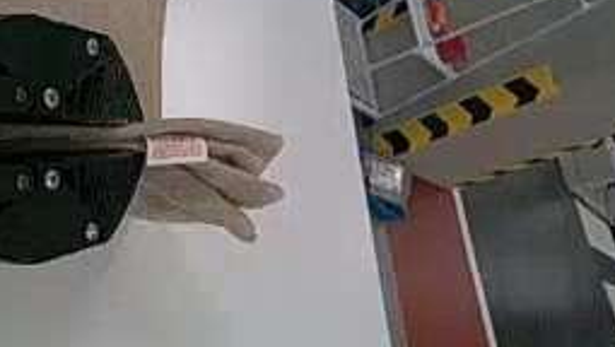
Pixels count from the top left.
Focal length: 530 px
Report the depth value at the surface at <317, 102>. Answer in meters. Just the number. Answer: 0.49
the depth at the surface at <444, 319>? Answer in meters. Just the number. Answer: 2.54
For this image, is the camera closer to the surface at <498, 116> or not, when compared with the surface at <416, 263>? Answer: Yes.
From the camera's point of view, is the surface at <592, 193> or the surface at <334, 321> farther away? Answer: surface at <592, 193>
What's the length of the vector from the surface at <334, 321> to the surface at <498, 116>? Answer in meters. Just the number. Answer: 1.90
Tell me the distance from the viewpoint to the surface at <379, 145>. Answer in meters. Just the number. Answer: 2.36
Based on this photo, what's the distance between the surface at <444, 319> and the surface at <416, 263>? Answer in meters. Just the number. Answer: 0.31
